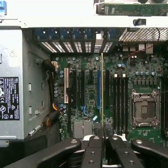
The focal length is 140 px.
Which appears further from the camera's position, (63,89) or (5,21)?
(63,89)

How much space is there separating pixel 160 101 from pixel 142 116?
0.200 ft

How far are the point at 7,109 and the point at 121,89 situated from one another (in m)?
0.248

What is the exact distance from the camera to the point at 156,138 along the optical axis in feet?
1.121

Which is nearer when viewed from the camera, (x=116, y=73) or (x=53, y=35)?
(x=53, y=35)

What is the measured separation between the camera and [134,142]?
0.097 metres

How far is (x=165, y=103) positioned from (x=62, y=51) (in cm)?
28.9

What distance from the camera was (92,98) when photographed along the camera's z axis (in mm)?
349

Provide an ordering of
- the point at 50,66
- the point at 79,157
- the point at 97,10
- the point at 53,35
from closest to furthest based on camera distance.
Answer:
the point at 79,157, the point at 53,35, the point at 50,66, the point at 97,10

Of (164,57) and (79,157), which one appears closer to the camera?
(79,157)

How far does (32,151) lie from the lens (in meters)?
0.216

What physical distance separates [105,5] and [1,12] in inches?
7.71

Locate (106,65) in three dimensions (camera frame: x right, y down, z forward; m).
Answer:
(0.057, -0.048, 0.348)

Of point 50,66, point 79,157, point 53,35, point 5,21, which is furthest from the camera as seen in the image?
point 50,66

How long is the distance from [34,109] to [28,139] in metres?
0.055

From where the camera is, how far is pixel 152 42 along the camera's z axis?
0.310 m

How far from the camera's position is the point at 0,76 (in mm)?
210

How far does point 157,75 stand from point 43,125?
11.70 inches

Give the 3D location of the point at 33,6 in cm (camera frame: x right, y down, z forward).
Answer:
(-13.2, -20.3, 37.2)

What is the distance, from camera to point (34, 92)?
0.253 metres

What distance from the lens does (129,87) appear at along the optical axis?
1.130ft

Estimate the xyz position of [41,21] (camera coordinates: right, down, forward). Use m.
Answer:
(-0.061, -0.089, 0.201)

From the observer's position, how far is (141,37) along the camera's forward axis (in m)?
0.282
